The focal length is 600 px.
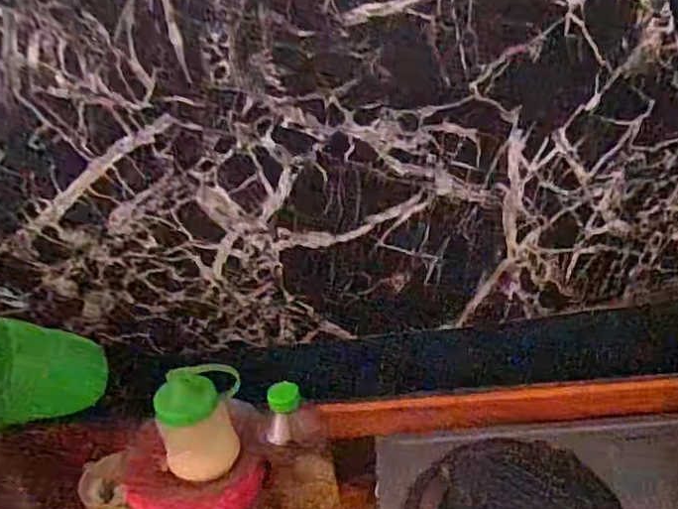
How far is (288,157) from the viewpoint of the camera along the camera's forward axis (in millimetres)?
680

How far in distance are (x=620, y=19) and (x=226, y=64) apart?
402 mm

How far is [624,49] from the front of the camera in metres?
0.641

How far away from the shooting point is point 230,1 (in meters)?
0.607

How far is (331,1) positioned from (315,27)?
2.7 centimetres

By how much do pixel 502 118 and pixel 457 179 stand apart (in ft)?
0.274

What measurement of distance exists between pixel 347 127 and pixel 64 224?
31.5cm

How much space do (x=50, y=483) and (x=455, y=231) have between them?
0.547 m

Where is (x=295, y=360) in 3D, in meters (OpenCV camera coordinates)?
(-0.054, 0.145, 0.811)

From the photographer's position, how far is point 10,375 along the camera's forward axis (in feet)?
2.072

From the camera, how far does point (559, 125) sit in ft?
2.227

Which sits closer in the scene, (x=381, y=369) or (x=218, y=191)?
(x=218, y=191)

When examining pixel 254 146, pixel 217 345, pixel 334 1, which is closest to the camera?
pixel 334 1

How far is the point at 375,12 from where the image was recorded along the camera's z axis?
0.617m

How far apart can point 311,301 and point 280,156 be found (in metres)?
0.189

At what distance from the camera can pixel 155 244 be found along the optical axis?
2.378ft

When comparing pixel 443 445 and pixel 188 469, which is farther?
pixel 443 445

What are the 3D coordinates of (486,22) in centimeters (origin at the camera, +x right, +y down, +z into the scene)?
(15.1, -22.8, 61.9)

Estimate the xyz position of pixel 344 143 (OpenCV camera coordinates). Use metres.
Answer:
(0.011, -0.114, 0.674)

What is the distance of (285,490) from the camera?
69.2cm

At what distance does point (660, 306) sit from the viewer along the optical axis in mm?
819

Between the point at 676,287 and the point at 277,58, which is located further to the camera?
the point at 676,287

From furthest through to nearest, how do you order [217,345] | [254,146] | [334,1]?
[217,345]
[254,146]
[334,1]
